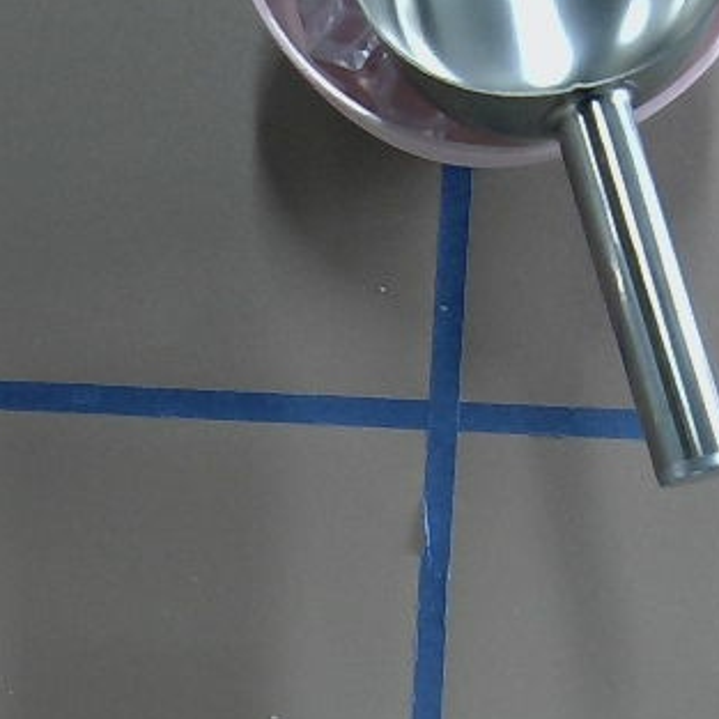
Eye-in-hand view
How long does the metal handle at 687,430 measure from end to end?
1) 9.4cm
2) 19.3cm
1) 9.4cm
